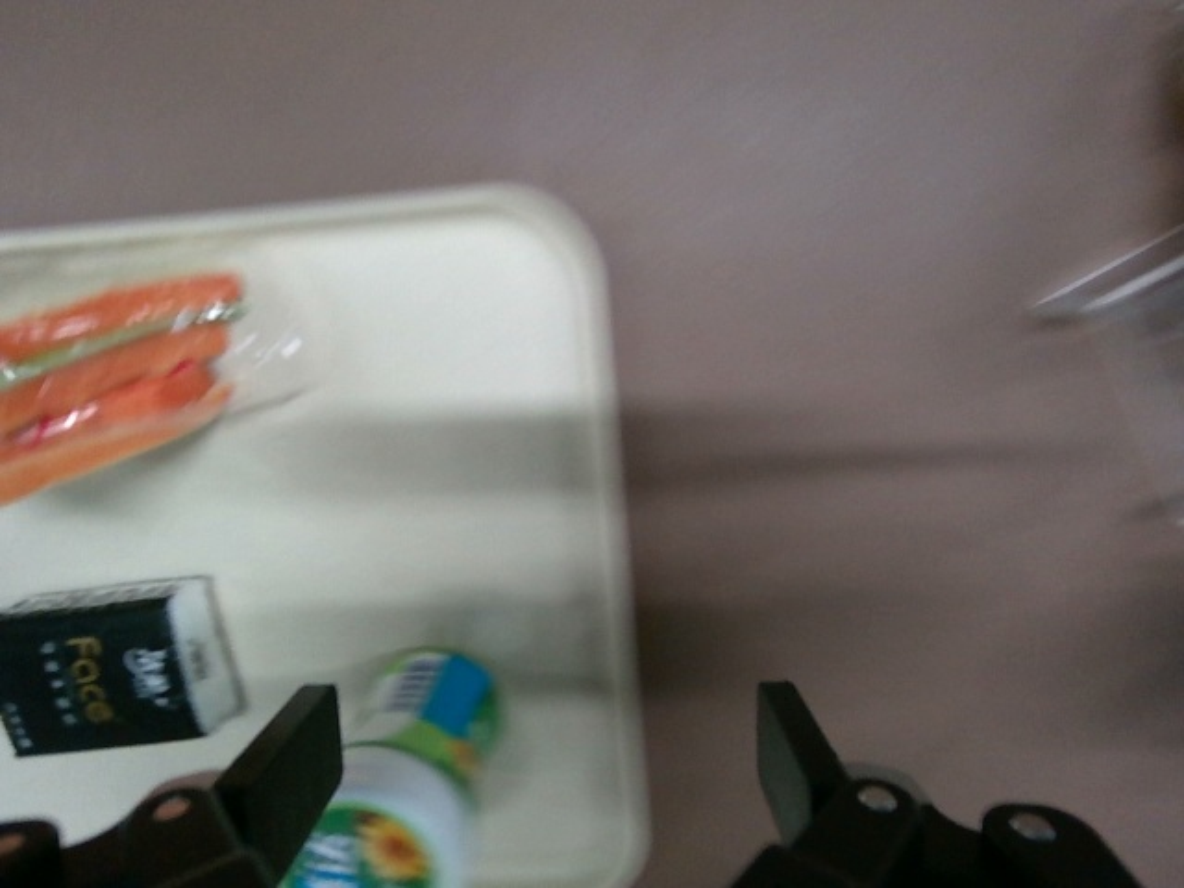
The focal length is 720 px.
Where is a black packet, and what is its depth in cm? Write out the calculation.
Position in the image: (115, 663)
Edges: (108, 589), (126, 745)
Apparent size = sqrt((126 - 108)^2 + (745 - 589)^2) = 157 px
Real size: about 5.5 cm
Distance from the camera = focal length * real size / apparent size = 720 * 5.5 / 157 = 25.2 cm
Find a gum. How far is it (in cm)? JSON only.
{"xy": [411, 759], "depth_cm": 20.7}
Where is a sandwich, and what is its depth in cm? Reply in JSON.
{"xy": [123, 380], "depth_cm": 21.1}
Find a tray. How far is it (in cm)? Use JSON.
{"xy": [539, 333], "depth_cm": 24.3}
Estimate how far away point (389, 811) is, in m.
0.189
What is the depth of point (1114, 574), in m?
0.250
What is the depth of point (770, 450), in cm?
24.8
